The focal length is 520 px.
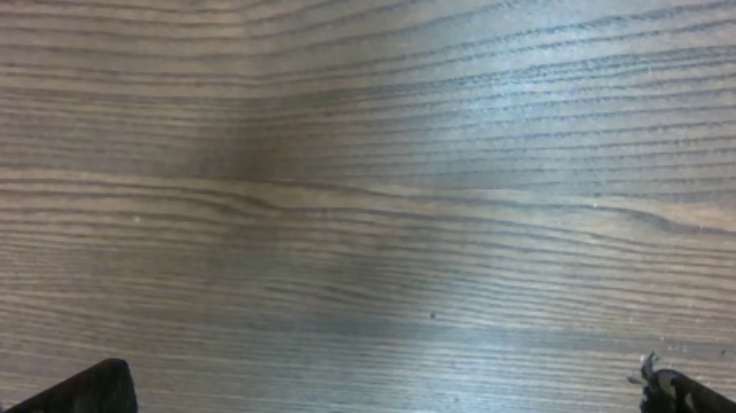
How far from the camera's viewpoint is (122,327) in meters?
0.29

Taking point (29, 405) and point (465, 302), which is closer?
point (29, 405)

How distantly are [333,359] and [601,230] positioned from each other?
15.5 cm

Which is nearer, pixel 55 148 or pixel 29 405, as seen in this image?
pixel 29 405

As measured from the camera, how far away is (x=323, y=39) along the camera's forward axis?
0.826 ft

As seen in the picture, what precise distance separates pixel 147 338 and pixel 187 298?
3.4cm

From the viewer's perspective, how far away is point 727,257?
254mm

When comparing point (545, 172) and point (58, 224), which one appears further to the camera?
point (58, 224)

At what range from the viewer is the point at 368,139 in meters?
0.26

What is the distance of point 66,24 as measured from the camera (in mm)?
261

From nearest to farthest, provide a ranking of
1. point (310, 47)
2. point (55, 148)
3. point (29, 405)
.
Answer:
point (29, 405) → point (310, 47) → point (55, 148)

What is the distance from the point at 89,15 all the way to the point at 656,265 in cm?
30.8

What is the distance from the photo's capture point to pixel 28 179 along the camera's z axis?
0.912 feet

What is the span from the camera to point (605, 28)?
0.24m

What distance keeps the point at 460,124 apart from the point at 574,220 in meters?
0.07

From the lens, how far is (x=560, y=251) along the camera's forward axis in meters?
0.26

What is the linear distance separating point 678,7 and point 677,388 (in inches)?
8.52

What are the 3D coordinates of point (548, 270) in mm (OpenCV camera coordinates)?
(93, 33, 263)

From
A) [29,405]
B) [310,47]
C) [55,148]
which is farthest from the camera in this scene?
[55,148]

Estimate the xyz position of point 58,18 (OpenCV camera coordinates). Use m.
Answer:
(-0.151, -0.092, 0.261)

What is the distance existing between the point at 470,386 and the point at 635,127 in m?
0.16

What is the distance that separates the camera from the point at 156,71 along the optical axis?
0.26m

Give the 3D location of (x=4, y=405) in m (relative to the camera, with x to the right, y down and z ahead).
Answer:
(-0.206, 0.113, 0.305)
